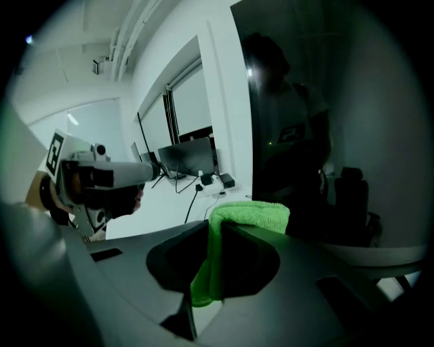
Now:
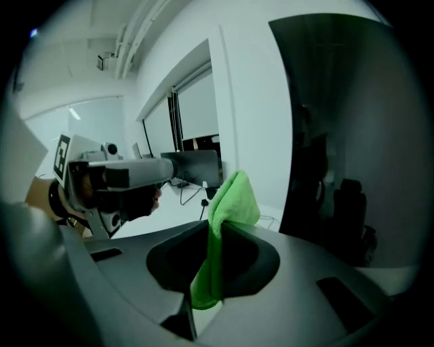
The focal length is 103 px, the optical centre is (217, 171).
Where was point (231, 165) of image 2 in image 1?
[225, 152]
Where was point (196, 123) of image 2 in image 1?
[192, 117]
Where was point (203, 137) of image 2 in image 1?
[199, 130]
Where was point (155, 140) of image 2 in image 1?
[152, 138]
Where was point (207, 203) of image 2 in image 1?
[201, 188]
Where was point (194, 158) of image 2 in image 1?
[189, 150]
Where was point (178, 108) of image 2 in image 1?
[173, 104]
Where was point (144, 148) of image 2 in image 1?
[142, 146]
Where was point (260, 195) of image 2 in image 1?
hidden
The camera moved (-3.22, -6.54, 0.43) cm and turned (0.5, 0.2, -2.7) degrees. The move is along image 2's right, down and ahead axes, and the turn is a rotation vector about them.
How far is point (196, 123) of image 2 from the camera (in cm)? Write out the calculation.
Same point in image 1: (192, 117)
Lens distortion: too large to triangulate
Estimated depth ≈ 92.9 cm
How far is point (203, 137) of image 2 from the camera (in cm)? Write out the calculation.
Same point in image 1: (199, 130)
Lens distortion: small
Corrected for the turn = (199, 130) rotated by (-0.5, -0.2, 2.7) degrees = (201, 130)
Parallax in y = 130 - 137 = -7 px, too small to triangulate
Estimated depth ≈ 94.3 cm
